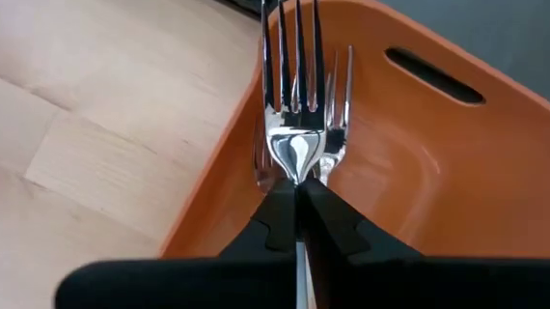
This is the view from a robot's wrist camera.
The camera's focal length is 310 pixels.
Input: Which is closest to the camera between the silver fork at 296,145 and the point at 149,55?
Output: silver fork at 296,145
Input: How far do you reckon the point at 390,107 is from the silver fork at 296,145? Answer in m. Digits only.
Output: 0.10
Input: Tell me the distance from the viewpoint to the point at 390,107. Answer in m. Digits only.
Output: 0.18
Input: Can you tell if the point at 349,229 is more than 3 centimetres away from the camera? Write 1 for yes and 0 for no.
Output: 1
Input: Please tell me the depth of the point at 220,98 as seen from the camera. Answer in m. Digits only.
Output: 0.19
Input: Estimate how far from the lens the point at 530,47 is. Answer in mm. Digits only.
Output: 198
